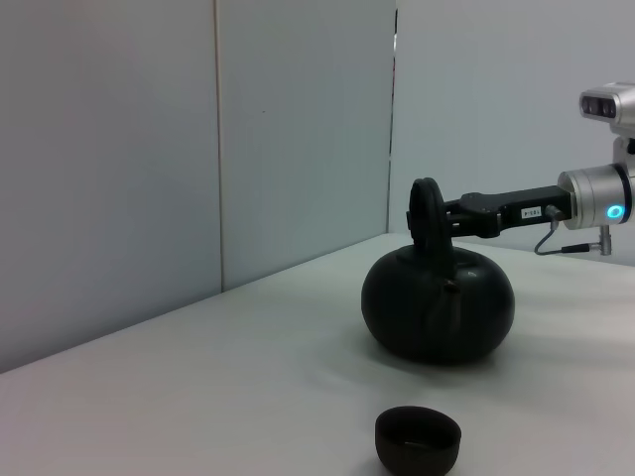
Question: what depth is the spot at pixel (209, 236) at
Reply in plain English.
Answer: Roughly 694 mm from the viewpoint.

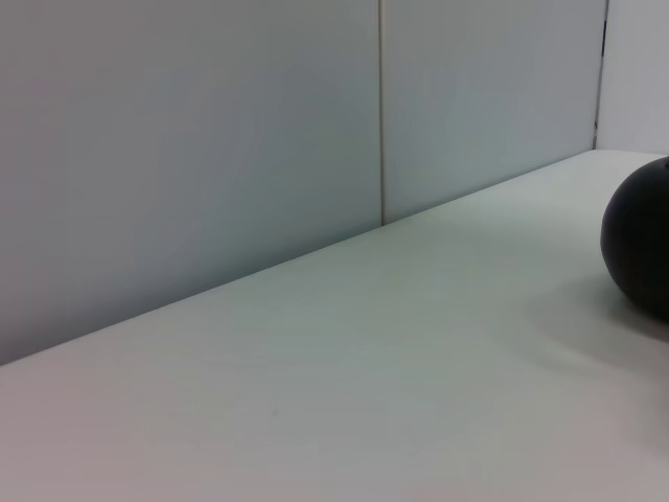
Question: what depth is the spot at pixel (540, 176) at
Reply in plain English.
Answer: Roughly 720 mm from the viewpoint.

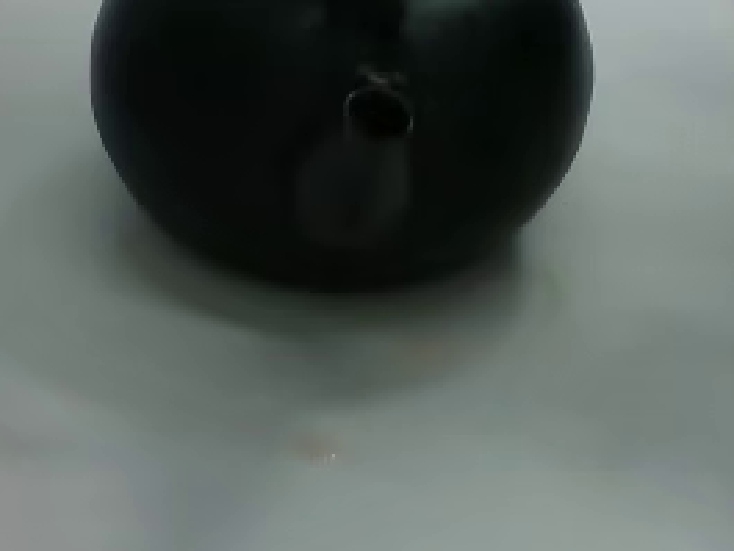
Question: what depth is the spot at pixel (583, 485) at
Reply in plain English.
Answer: Roughly 395 mm from the viewpoint.

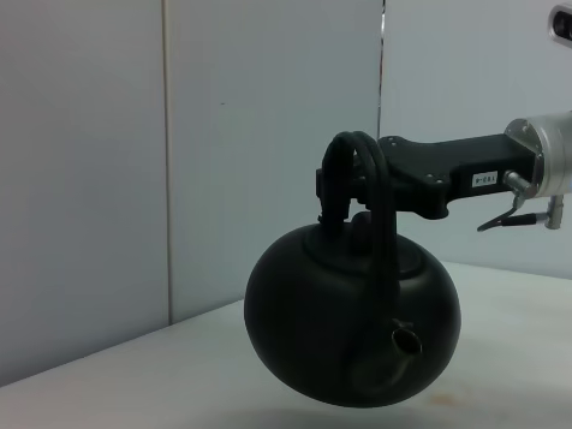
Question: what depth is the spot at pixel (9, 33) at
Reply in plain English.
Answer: Roughly 540 mm from the viewpoint.

